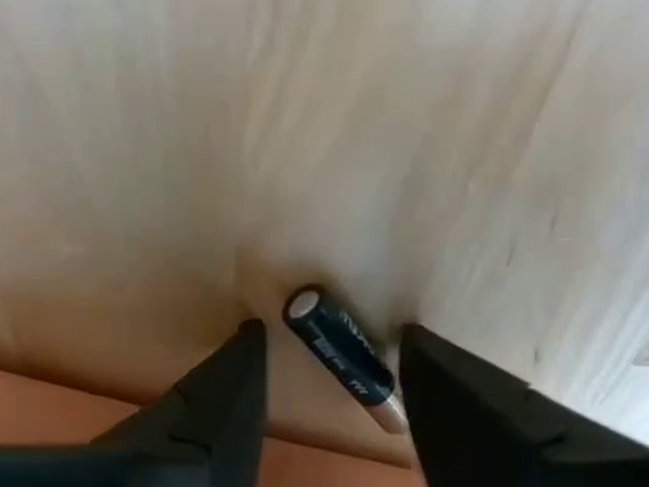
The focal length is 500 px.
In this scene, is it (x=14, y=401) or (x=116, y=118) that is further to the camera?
(x=14, y=401)

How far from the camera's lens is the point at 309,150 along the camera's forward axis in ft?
0.244

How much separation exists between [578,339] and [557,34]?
0.062m

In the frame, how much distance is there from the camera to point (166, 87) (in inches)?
2.64

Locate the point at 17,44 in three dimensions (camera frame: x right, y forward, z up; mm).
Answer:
(-39, 62, 26)

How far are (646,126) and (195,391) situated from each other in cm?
7.7

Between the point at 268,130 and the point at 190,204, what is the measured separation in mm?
17

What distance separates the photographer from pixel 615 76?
7.2 centimetres

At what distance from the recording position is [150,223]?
0.079 m

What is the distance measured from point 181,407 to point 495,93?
2.40 inches

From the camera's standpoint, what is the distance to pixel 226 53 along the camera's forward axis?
2.57 inches

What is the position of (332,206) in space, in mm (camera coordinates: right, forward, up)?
(1, 80, 6)

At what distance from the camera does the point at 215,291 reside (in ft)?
0.290

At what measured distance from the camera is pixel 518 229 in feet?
0.283

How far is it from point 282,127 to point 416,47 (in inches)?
0.82

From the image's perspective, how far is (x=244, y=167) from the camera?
0.075m

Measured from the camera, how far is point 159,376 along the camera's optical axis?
99mm

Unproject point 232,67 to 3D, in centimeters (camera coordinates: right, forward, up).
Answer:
(-1.2, 6.6, 2.3)

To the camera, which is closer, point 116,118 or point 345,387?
point 116,118

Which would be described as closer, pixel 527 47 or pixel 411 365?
pixel 527 47
